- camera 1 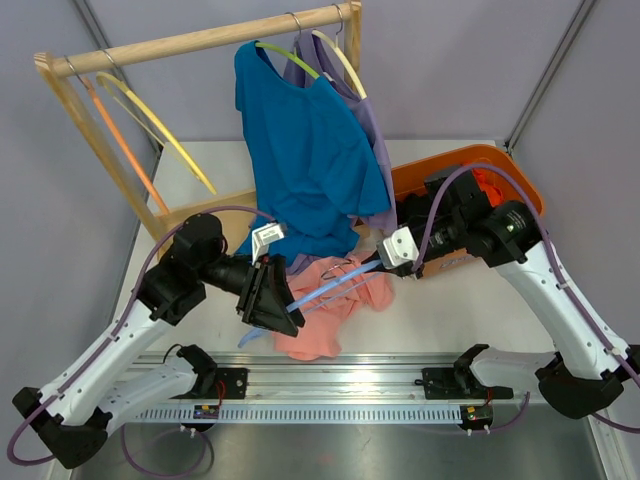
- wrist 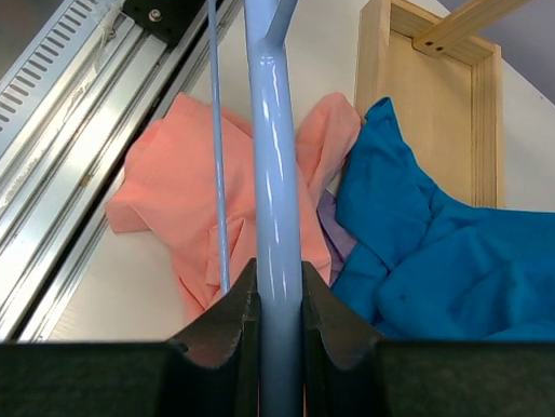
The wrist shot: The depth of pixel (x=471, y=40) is 0.65 meters.
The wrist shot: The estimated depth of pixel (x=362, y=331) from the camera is 0.08 meters.
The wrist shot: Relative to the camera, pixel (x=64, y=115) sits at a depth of 0.44 meters.
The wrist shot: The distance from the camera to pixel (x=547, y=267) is 0.39 meters.
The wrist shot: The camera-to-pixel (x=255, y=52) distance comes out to 0.12 meters.
